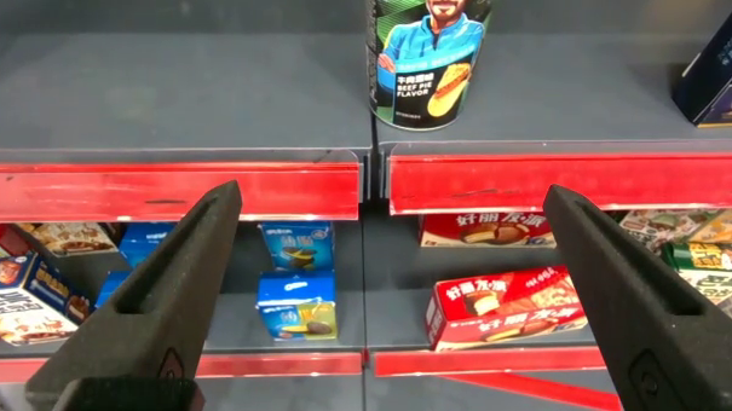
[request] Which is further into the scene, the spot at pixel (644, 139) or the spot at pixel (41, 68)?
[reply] spot at pixel (41, 68)
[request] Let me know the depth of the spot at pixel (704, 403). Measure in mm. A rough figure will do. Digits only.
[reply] 64
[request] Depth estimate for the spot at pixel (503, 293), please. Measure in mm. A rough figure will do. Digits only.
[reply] 470
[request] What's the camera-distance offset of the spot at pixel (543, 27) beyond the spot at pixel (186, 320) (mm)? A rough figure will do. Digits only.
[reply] 239
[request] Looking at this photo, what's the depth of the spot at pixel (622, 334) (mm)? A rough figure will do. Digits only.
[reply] 86
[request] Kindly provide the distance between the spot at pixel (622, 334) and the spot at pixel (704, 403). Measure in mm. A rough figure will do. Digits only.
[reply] 23
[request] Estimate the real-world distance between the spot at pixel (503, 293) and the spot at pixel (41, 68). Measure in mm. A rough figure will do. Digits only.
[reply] 495
